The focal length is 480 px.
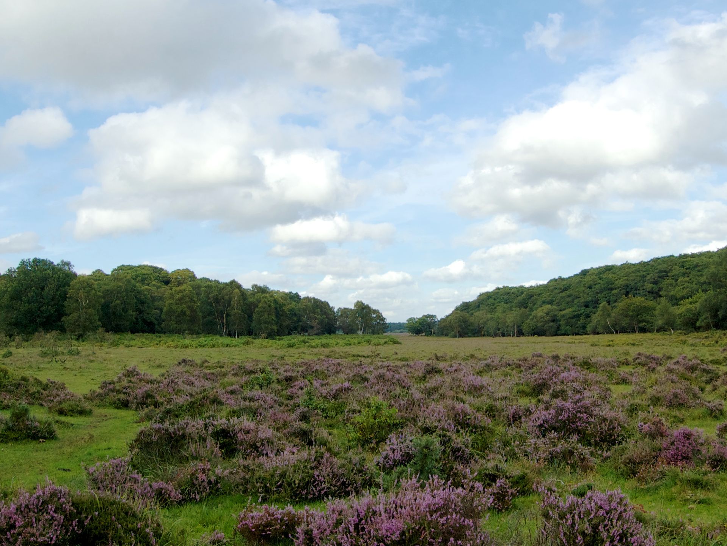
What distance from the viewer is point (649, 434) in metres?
9.56

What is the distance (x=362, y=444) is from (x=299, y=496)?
8.53 feet

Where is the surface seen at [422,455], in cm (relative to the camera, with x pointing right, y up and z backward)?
(97, -290, -776)

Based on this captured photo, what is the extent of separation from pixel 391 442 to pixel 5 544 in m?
5.42

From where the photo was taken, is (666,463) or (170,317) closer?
(666,463)

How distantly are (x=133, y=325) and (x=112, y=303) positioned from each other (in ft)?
27.3

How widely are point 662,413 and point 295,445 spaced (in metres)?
9.83

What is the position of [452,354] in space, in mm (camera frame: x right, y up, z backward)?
(6681, -5968, -35114)

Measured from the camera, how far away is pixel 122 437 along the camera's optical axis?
40.1 ft

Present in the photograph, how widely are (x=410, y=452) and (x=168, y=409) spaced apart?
7175mm

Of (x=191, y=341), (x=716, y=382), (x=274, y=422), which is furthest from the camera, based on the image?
(x=191, y=341)

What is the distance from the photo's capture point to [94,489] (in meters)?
6.26

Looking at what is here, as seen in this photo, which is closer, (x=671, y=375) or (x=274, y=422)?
(x=274, y=422)

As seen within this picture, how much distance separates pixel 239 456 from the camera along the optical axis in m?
9.20

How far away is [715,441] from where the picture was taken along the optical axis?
908 cm

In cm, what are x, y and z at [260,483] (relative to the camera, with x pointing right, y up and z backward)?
(-158, -332, -795)

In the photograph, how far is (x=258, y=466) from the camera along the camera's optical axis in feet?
27.8

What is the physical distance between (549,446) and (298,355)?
2931 centimetres

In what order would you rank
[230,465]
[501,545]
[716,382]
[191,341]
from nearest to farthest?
[501,545] < [230,465] < [716,382] < [191,341]

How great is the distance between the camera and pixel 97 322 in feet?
197

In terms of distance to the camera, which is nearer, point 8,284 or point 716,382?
point 716,382

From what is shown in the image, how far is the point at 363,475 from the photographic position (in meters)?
8.00

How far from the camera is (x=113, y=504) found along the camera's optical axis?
501 cm
